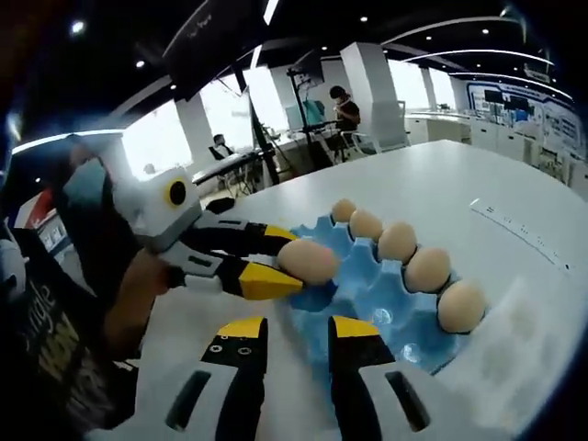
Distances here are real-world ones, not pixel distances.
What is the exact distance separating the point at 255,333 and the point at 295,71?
6.424 feet

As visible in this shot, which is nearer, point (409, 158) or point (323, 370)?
point (323, 370)

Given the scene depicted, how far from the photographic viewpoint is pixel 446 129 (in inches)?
78.75

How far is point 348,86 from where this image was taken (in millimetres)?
3764

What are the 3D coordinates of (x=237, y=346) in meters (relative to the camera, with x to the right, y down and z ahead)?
(-0.026, 0.051, 0.069)

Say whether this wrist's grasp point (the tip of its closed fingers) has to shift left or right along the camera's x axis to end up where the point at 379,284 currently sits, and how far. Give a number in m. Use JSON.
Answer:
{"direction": "right", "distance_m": 0.061}

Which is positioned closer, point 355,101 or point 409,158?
point 409,158

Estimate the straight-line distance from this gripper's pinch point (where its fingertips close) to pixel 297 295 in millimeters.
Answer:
46

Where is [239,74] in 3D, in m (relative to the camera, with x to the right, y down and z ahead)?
(-0.246, -0.649, 0.605)

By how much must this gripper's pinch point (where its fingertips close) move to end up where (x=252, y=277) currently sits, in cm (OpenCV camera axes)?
(-4.5, -1.8, 1.1)

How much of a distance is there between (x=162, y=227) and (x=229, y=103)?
4669 mm

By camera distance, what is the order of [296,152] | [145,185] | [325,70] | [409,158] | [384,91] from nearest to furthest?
[145,185]
[409,158]
[296,152]
[384,91]
[325,70]

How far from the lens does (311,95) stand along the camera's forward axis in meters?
3.704

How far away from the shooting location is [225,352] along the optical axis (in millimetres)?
63

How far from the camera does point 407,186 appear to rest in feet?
1.193

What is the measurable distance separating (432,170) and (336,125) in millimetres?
2046

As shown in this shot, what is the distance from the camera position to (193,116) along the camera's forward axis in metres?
3.449

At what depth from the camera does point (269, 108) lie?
371.8cm

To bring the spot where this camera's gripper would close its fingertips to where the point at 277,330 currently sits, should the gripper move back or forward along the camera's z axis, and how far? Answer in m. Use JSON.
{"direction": "forward", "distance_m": 0.049}

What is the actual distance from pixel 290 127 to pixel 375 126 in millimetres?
2705

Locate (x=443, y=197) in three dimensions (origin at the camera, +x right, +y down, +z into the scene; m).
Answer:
(0.281, -0.059, 0.292)

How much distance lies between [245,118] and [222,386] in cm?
76.4

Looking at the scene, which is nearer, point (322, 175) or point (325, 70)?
point (322, 175)

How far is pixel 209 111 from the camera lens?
3.520 metres

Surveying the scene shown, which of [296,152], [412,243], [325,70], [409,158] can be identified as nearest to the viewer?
[412,243]

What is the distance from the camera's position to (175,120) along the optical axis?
3319 millimetres

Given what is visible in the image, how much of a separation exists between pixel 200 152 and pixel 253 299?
463.6 centimetres
